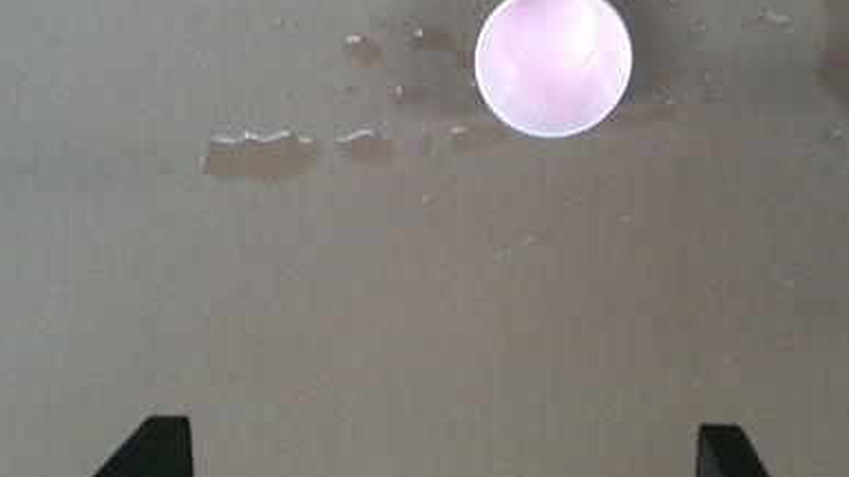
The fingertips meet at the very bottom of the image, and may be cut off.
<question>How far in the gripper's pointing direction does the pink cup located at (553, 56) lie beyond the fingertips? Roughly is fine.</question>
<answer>Approx. 28 centimeters.</answer>
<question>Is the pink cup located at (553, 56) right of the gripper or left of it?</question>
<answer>Right.</answer>
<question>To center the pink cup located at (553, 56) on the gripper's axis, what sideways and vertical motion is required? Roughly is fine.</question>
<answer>Right by 4 centimeters, up by 8 centimeters.</answer>
